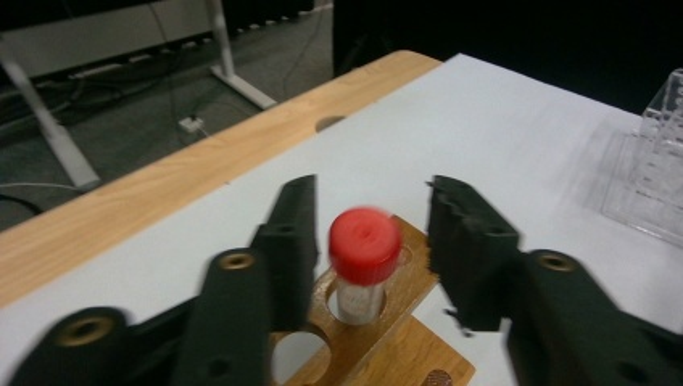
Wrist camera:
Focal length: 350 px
<question>How wide must the gripper open to fit around the red cap?</question>
<answer>about 16 mm</answer>
<question>What's the depth of the red cap in this frame?</question>
<answer>about 82 mm</answer>
